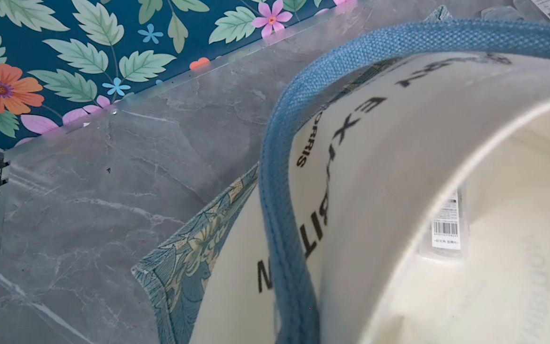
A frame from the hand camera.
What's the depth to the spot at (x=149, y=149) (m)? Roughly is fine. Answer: 0.47 metres.
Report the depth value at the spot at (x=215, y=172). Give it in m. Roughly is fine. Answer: The camera is 0.42 metres from the spot at (x=215, y=172).
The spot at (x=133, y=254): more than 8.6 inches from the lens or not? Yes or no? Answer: yes
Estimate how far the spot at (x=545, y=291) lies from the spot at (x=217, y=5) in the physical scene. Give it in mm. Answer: It comes to 482 millimetres.
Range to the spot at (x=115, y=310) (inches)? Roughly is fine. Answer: The spot at (x=115, y=310) sits about 15 inches away.
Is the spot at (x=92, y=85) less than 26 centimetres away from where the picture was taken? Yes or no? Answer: no
